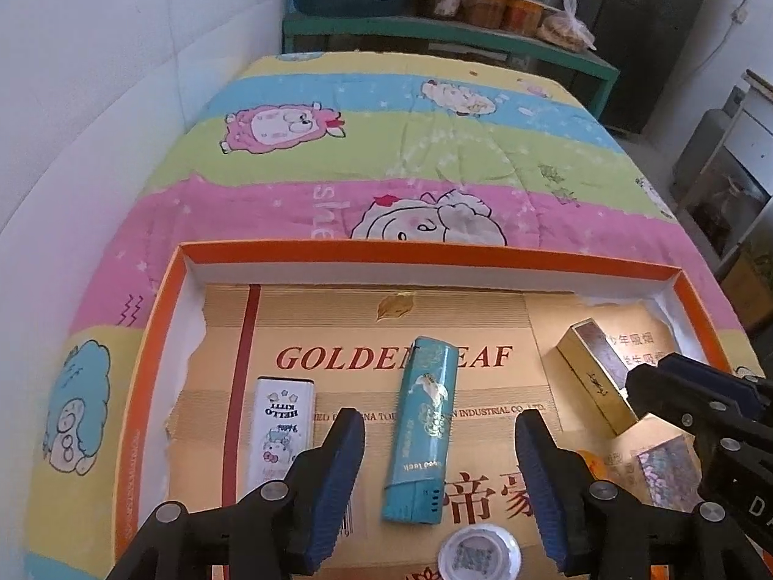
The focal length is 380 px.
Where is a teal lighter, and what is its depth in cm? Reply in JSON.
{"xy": [422, 427], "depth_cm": 14.5}
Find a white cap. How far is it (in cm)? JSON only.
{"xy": [479, 561], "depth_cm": 12.7}
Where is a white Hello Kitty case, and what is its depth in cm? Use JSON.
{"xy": [282, 427], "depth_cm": 13.3}
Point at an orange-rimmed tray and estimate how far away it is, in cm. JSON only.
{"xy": [425, 256], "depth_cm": 18.7}
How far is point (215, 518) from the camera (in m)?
0.07
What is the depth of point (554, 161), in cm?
33.3
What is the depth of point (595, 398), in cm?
18.1
